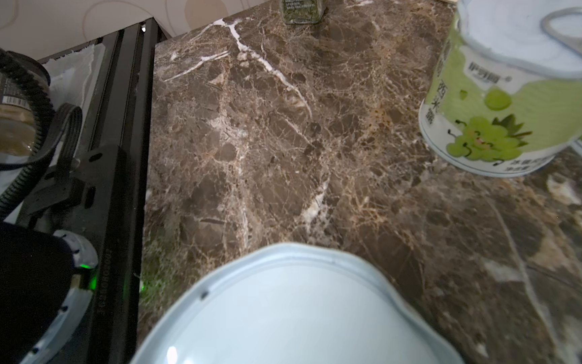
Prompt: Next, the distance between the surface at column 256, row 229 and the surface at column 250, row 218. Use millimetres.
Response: 8

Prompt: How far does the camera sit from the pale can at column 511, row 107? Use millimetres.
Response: 88

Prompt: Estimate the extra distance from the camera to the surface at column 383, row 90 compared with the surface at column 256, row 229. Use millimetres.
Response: 27

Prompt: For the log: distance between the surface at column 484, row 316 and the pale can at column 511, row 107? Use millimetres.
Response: 84

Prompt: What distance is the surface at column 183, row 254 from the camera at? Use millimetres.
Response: 141

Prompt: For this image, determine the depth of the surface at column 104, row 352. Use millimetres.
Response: 120

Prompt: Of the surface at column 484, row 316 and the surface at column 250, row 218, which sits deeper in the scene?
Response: surface at column 250, row 218

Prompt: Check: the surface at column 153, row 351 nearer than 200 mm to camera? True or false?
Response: True.

